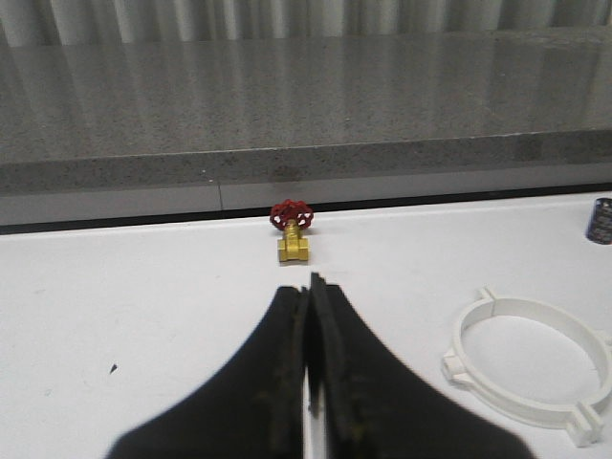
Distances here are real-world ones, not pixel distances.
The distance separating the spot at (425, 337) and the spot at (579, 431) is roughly 0.132 metres.
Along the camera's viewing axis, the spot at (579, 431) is 0.331 metres out.
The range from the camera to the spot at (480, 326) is 0.434 metres.
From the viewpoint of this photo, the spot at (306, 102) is 0.692 metres away.
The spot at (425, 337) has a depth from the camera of 0.424 metres.
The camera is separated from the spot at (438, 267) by 0.507 metres.
